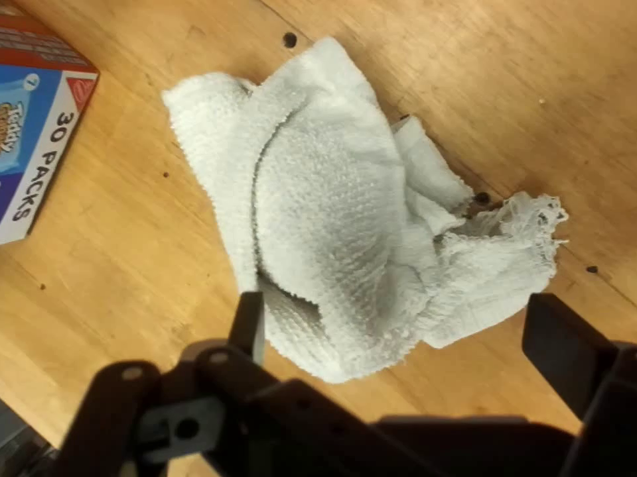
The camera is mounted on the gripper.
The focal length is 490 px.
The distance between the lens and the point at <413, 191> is 279 millimetres.
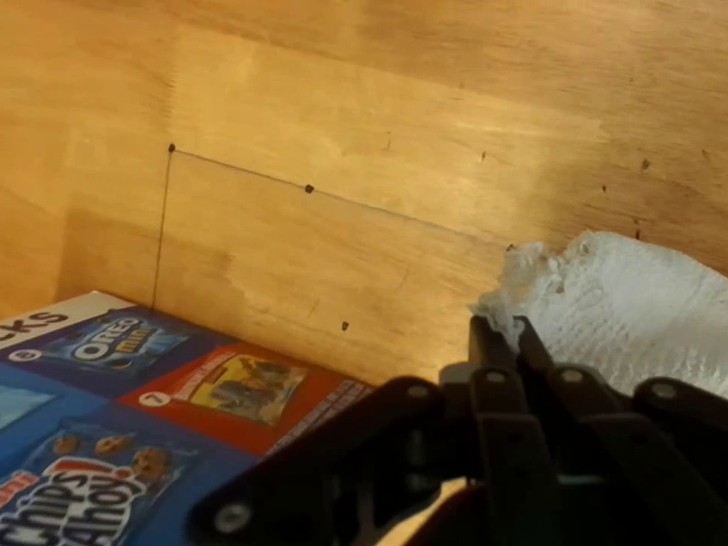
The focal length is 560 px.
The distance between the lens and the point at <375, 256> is 339 millimetres.
